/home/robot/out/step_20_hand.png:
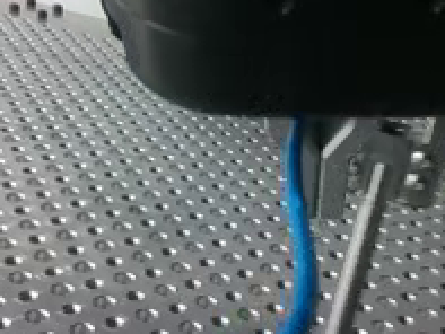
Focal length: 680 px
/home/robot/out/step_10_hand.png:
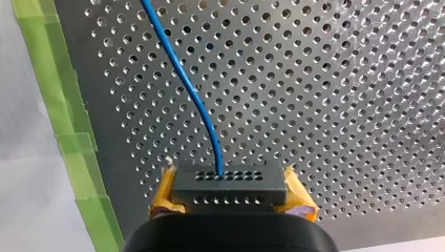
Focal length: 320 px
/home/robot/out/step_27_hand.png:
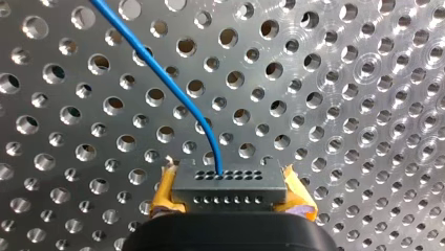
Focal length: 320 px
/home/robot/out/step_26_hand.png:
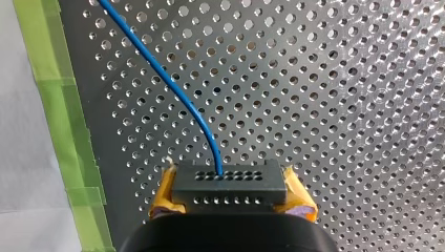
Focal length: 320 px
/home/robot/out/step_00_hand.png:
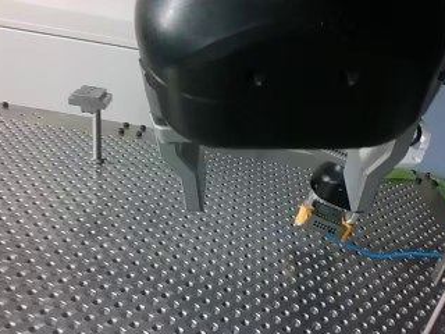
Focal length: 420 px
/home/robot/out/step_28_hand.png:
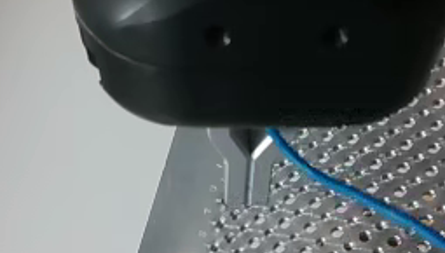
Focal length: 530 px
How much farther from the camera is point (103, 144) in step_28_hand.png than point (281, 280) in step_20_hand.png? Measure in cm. 91.8 cm.
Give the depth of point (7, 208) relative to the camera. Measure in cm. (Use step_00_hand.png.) Approximately 50.9 cm.
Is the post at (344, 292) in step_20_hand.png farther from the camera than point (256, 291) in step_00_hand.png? No.
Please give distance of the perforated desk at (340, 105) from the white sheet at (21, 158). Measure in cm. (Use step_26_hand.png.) Approximately 35.7 cm.
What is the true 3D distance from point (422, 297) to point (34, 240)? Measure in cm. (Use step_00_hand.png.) Approximately 43.2 cm.
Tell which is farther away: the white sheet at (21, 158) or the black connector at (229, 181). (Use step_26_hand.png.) The white sheet.
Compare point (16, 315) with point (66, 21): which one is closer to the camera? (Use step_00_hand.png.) Point (16, 315).
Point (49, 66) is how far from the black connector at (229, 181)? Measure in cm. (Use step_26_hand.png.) Approximately 27.4 cm.
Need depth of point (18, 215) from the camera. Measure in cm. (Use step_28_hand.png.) Approximately 120.7 cm.
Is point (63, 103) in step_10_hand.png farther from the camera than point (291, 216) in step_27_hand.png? Yes.
